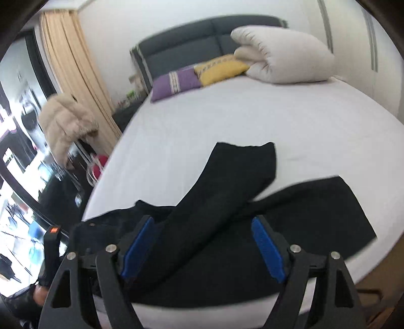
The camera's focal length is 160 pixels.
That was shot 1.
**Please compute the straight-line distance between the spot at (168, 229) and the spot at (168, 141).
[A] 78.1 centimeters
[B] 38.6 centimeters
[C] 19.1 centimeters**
B

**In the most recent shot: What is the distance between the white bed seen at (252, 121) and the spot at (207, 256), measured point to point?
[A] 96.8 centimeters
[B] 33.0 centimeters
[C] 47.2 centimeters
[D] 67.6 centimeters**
C

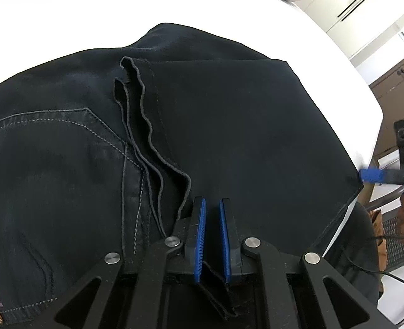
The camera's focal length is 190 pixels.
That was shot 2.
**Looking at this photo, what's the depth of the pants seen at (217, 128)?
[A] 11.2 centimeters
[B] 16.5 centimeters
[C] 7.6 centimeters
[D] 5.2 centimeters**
B

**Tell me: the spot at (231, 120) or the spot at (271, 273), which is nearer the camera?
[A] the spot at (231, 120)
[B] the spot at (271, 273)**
B

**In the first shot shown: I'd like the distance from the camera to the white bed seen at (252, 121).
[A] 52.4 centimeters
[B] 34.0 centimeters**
A

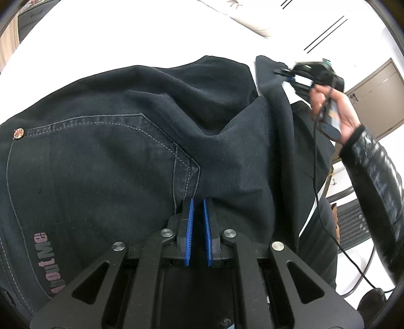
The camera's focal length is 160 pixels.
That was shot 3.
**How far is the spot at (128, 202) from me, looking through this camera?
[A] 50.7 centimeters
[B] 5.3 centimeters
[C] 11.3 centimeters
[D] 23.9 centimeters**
C

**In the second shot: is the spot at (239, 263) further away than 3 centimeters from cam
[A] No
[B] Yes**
B

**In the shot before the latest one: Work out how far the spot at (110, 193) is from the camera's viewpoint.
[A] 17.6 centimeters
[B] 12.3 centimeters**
B

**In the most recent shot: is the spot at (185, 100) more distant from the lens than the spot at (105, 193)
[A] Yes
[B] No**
A

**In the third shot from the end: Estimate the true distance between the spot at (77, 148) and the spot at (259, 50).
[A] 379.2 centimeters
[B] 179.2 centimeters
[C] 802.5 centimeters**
B

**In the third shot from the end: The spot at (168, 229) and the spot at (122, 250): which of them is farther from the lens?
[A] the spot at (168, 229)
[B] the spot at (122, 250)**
A

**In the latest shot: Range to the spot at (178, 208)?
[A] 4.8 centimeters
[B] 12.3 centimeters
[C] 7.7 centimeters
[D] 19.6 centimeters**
B

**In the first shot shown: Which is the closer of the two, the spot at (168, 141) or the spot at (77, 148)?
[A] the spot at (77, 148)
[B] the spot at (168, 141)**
B

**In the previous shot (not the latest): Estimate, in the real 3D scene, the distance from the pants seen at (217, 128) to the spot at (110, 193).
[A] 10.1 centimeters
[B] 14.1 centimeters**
A

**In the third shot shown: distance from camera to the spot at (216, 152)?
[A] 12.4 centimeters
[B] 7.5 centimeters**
A

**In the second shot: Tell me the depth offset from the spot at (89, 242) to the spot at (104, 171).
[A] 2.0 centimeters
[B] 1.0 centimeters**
A

